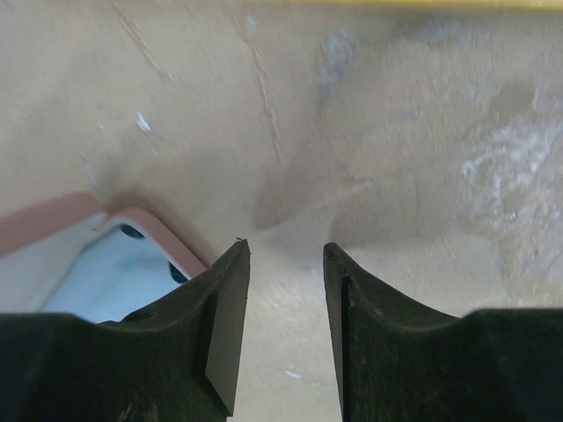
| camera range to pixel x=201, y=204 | 0.162 m |
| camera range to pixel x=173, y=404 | 0.064 m |
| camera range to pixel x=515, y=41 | 0.111 m |
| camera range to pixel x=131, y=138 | 0.157 m |
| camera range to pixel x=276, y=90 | 0.134 m |
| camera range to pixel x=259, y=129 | 0.142 m |
